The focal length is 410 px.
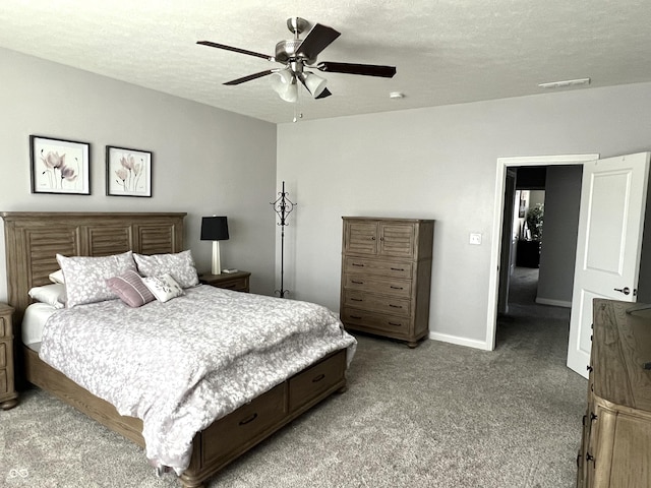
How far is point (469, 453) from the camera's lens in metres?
2.58

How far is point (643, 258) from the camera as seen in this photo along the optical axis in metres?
3.72

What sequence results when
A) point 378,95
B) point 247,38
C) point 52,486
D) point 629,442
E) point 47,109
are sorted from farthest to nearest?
point 378,95
point 47,109
point 247,38
point 52,486
point 629,442

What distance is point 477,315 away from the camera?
15.1 feet

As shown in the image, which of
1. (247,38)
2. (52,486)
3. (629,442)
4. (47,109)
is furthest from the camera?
(47,109)

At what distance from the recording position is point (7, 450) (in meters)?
2.50

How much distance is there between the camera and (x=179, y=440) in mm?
2047

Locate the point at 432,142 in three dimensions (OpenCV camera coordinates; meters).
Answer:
(1.25, -1.18, 4.71)

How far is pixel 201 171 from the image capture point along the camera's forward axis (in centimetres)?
482

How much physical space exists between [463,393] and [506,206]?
3.32 meters

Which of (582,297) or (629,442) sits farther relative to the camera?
(582,297)

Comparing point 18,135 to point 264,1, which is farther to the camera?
point 18,135

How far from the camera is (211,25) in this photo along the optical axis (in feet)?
8.78

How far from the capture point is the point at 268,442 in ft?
8.82

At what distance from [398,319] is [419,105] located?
2.46m

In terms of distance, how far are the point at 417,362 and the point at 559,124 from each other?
9.08 feet

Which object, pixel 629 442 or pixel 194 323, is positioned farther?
pixel 194 323

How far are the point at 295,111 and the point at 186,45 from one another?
204cm

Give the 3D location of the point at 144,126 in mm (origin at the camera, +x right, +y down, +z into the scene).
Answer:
(-1865, -1214, 4188)

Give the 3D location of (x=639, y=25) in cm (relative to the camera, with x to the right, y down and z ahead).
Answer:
(195, -136, 252)

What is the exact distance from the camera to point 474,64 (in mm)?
3273

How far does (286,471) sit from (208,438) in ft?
1.75

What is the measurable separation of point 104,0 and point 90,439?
108 inches
